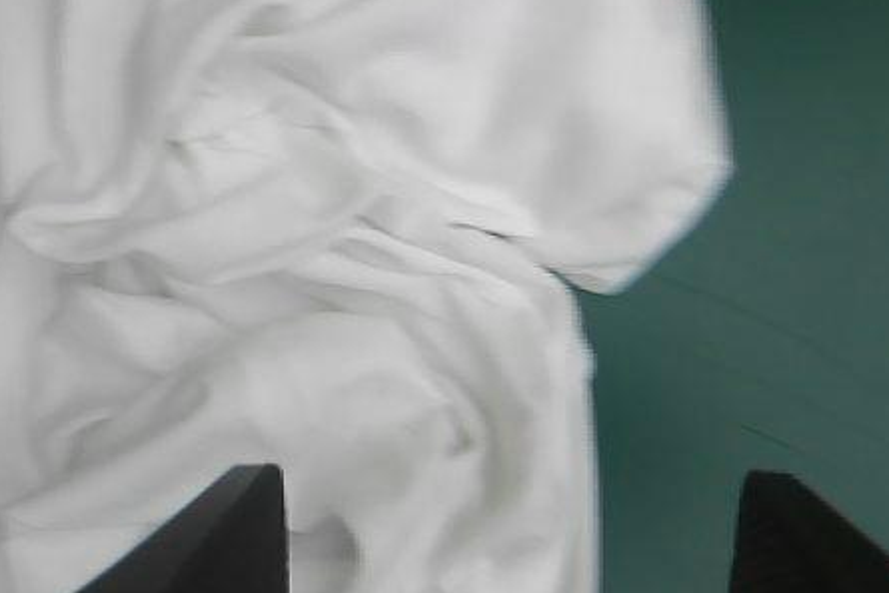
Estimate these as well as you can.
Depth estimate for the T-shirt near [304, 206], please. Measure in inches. 9.5 in
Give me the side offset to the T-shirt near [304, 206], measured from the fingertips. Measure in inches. left: 1.9 in
